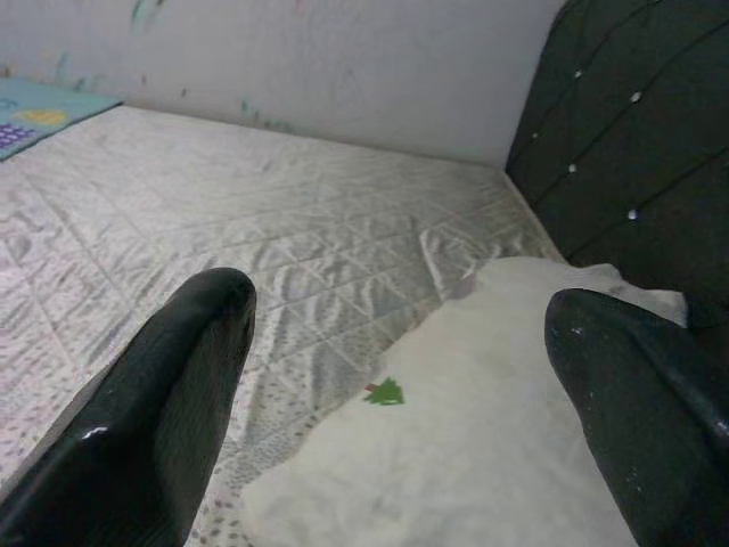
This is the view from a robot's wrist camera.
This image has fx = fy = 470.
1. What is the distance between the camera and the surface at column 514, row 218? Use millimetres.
1171 millimetres
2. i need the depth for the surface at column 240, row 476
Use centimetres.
48.4 centimetres
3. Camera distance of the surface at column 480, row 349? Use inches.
19.0 inches
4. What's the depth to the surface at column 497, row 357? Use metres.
0.469 metres
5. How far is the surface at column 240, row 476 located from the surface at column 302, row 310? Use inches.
11.4 inches
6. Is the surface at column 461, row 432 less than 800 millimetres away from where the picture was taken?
yes
